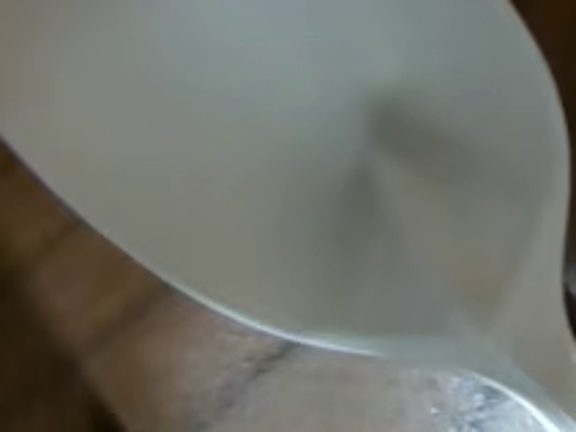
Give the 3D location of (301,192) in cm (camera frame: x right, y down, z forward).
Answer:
(0.2, -0.2, 8.1)

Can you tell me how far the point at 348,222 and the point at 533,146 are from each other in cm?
1.8

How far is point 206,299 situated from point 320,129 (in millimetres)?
18

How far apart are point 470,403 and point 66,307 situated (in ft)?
0.133

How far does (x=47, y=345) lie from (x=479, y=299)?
1.68 inches

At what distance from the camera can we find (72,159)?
0.264 ft

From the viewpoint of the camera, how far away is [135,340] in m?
0.093

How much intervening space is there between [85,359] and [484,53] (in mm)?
50

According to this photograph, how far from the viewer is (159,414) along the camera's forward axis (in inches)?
3.82

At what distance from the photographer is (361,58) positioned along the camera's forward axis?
7.6 centimetres

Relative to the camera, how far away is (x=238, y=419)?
0.315 ft

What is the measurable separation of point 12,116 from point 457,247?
3.9 cm

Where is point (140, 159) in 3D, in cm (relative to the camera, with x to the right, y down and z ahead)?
(-1.2, -0.5, 8.1)

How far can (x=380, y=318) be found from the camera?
0.084 m

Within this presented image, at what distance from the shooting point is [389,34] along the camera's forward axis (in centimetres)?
7.4

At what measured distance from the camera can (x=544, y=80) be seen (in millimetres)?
73

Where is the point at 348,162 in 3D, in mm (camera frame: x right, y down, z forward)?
(6, -5, 80)

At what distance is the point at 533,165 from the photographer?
7.6cm
